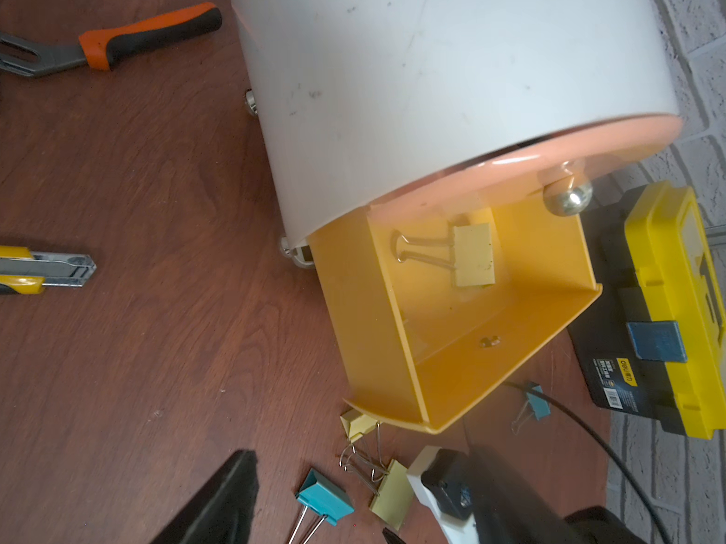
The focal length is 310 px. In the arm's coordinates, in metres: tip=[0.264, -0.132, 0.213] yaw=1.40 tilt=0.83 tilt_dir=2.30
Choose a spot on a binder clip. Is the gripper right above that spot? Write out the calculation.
Binder clip: pixel (474, 257)
Spot straight below the gripper: (230, 374)
Error right in the picture ≈ 0.161 m
Error up in the picture ≈ 0.090 m
Picture right, in the arm's axes = (cos(yaw), sin(yaw)) = (cos(1.40), sin(1.40)) = (0.170, 0.985)
Picture up, in the arm's axes = (-sin(yaw), cos(yaw)) = (-0.985, 0.170)
Move = error right × picture right + error up × picture up = 0.161 × (0.170, 0.985) + 0.090 × (-0.985, 0.170) = (-0.061, 0.174) m
New position = tip + move = (0.264, -0.132) + (-0.061, 0.174) = (0.203, 0.042) m
Distance to move = √((-0.061)² + 0.174²) = 0.184 m
Lined up (within 0.02 m)? 0.184 ≥ 0.02, so no
